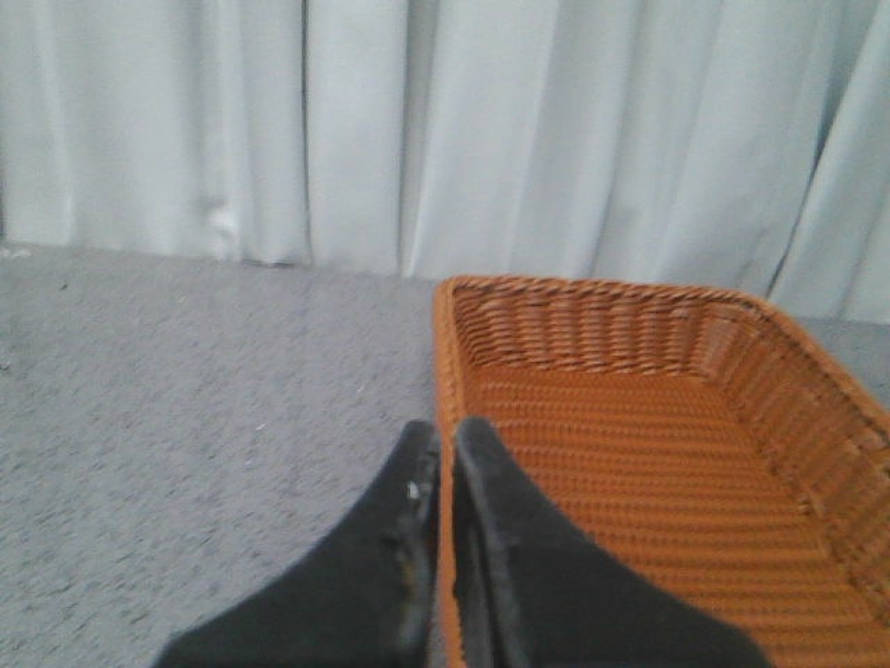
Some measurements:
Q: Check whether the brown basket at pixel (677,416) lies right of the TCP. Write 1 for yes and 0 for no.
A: 1
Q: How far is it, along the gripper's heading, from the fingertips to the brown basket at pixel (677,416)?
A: 29.3 cm
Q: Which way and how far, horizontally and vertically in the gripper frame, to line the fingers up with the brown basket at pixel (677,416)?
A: right: 15.5 cm, down: 15.1 cm
